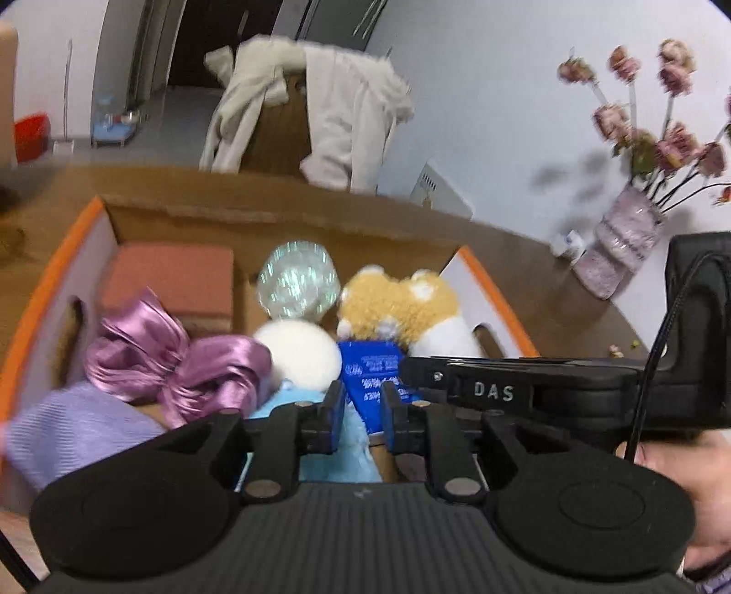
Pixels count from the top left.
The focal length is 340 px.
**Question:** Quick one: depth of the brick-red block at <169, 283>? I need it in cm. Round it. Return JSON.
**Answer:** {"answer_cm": 21}

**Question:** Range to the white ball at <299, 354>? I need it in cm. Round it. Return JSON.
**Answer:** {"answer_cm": 21}

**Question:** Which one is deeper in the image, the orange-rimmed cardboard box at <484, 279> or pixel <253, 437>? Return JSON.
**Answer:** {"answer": "orange-rimmed cardboard box at <484, 279>"}

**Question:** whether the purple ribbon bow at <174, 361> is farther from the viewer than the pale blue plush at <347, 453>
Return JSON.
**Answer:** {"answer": true}

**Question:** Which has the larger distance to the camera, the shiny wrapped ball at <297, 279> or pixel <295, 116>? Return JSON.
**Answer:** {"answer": "pixel <295, 116>"}

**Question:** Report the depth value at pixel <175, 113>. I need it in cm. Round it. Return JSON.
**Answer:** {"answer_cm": 251}

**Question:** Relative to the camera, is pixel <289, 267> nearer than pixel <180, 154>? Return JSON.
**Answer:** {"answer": true}

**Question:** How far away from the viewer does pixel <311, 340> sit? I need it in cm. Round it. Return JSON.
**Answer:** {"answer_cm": 22}

